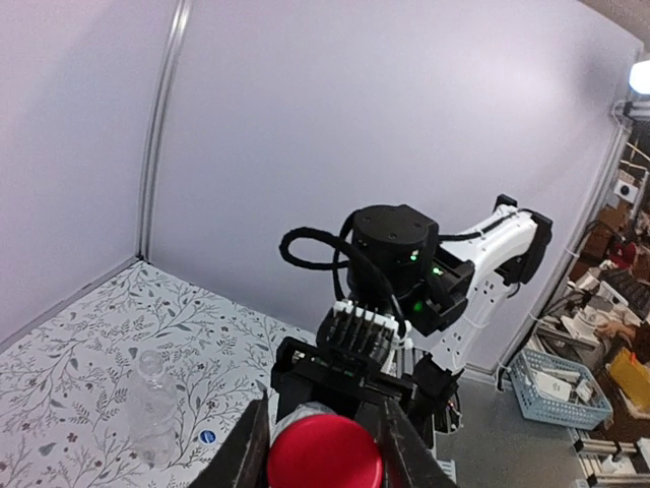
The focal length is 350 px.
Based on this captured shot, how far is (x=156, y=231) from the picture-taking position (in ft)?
2.857

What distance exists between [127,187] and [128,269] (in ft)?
0.673

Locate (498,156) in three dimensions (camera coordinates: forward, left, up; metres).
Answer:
(0.642, -0.366, 0.173)

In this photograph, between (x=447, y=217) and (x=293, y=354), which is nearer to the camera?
(x=293, y=354)

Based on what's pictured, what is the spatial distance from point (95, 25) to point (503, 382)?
47.83 inches

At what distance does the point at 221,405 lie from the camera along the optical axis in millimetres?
530

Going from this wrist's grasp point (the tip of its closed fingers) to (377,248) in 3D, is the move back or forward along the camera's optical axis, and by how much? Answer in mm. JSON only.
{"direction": "forward", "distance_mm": 141}

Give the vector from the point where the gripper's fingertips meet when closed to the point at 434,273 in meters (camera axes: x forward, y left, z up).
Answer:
(0.207, -0.101, 0.021)

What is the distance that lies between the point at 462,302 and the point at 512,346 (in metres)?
0.613

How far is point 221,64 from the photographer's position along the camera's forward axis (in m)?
0.695

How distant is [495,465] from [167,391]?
2.018ft

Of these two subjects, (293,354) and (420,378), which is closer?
(293,354)

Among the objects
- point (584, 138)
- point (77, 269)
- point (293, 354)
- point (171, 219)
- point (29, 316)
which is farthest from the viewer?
point (171, 219)

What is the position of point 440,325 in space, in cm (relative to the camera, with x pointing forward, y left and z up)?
(30.5, -11.1, -8.1)

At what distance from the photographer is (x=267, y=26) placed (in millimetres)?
649

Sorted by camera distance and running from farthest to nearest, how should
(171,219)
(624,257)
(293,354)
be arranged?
(624,257) > (171,219) > (293,354)

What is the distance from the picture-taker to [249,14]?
2.118ft

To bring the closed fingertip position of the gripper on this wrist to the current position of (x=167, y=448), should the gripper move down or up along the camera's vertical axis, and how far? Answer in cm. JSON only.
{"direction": "down", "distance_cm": 23.7}

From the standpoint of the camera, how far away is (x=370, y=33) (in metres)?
0.616

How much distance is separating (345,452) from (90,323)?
69.9 centimetres

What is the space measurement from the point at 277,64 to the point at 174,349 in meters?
0.620

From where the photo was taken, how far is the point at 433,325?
295 mm

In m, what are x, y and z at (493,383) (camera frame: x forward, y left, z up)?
(0.770, -0.444, -0.373)

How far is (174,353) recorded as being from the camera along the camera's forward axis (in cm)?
60.0

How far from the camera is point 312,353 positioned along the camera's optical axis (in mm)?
226

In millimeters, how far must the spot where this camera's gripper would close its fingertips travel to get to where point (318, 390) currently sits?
123

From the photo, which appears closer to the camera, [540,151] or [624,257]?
[540,151]
